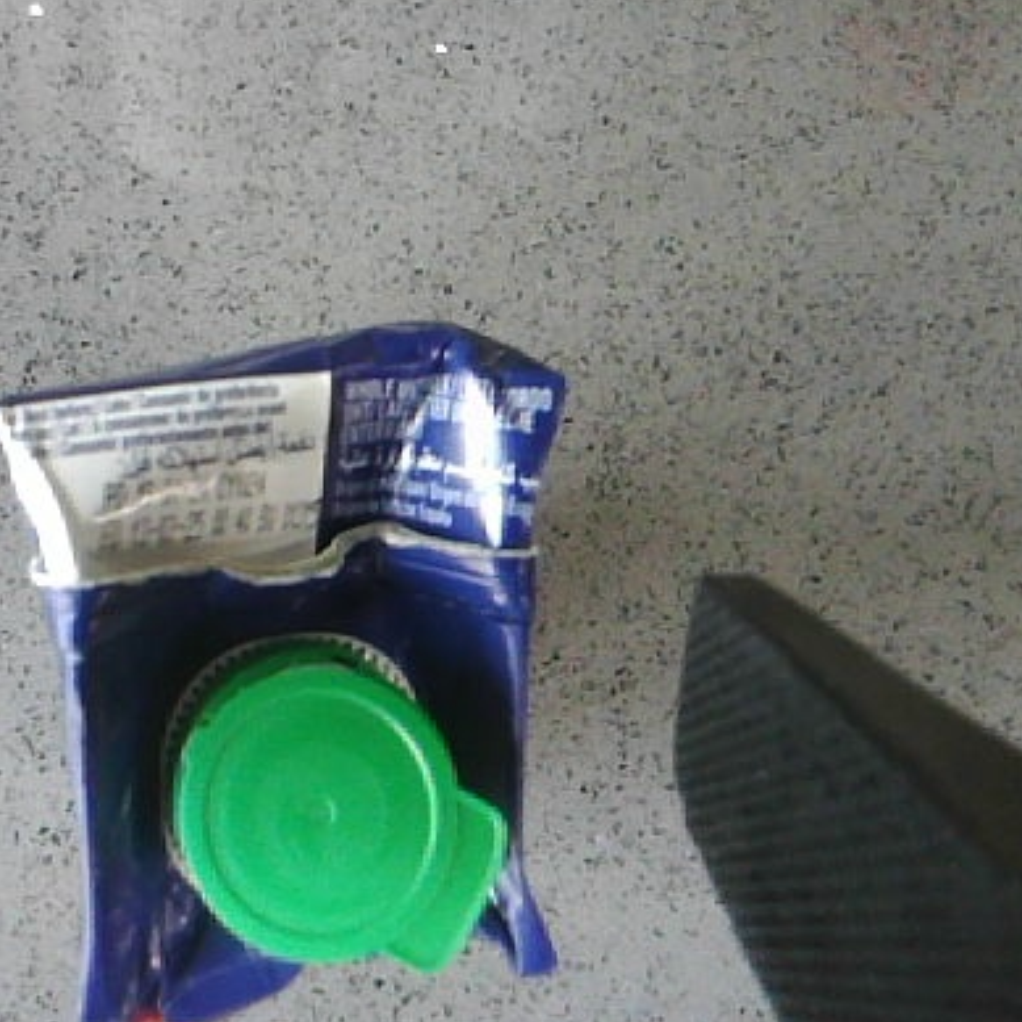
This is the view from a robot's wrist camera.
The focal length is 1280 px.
From the image, the width of the green cap is estimated at 3.7 centimetres.
The camera sees the green cap at a depth of 14.5 centimetres.
